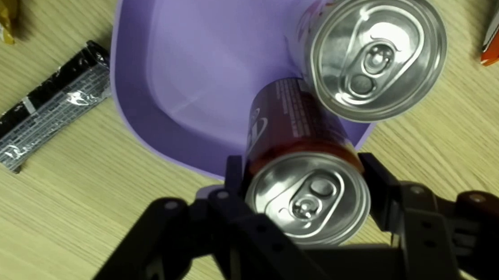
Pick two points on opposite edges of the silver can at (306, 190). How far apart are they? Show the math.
Physical span: about 4.9 cm
Edges: (270, 162), (357, 230)
Span in pixels = sqrt((357 - 270)^2 + (230 - 162)^2) = 110 px
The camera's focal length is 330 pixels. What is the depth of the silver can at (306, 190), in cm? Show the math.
Depth = focal length * physical span / span in pixels = 330 * 4.9 / 110 = 14.7 cm
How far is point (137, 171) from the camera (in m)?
0.29
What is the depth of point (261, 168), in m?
0.14
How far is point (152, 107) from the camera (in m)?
0.26
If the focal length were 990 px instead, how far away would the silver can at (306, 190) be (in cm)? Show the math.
Depth = focal length * physical span / span in pixels = 990 * 4.9 / 110 = 44.1 cm
